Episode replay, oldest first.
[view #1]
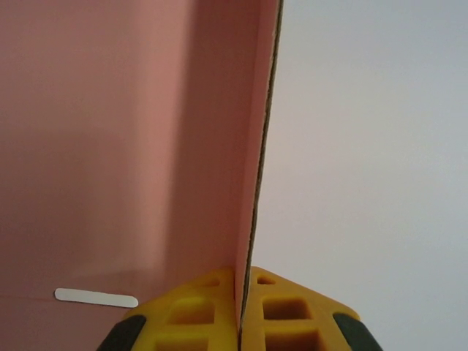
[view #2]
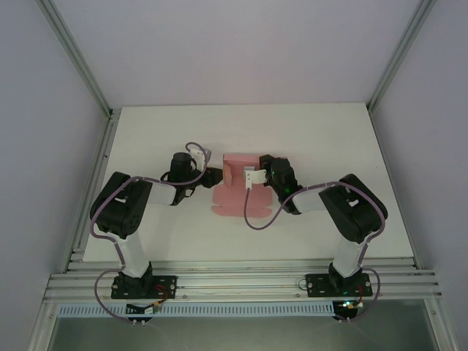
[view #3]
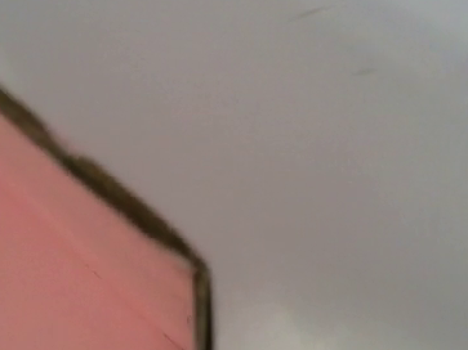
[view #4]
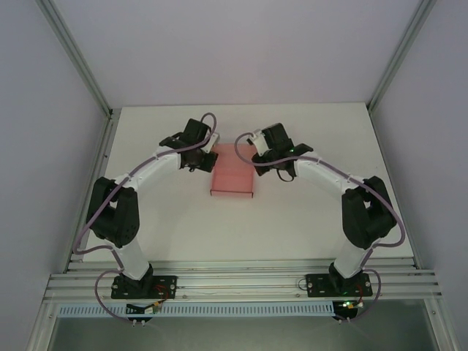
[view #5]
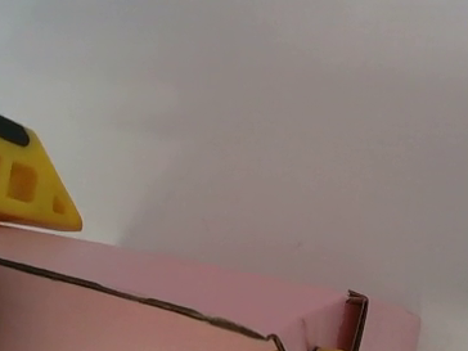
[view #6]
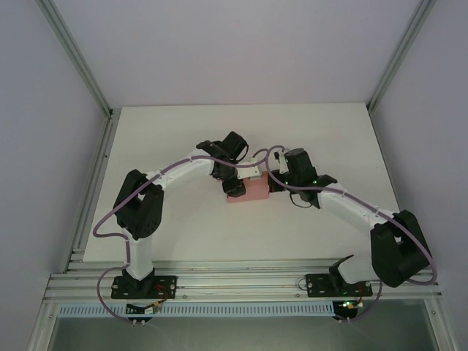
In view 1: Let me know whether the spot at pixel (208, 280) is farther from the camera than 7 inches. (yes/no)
no
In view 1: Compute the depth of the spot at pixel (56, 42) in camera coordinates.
It's about 4.4 inches away.
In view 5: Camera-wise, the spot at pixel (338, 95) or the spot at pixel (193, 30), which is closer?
The closer one is the spot at pixel (338, 95).
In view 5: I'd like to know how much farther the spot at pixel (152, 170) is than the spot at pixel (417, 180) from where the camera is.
About 2.5 inches further away.
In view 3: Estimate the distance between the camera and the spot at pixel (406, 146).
The depth is 9.3 inches.
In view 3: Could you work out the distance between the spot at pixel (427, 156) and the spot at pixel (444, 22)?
That's roughly 2.8 inches.
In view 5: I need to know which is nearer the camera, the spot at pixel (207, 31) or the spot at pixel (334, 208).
The spot at pixel (334, 208), I think.
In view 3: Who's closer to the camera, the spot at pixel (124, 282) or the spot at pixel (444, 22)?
The spot at pixel (124, 282) is in front.
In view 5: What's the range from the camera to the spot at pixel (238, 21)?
Maybe 10.5 inches.
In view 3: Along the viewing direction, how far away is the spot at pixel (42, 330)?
The spot at pixel (42, 330) sits about 7.7 inches away.
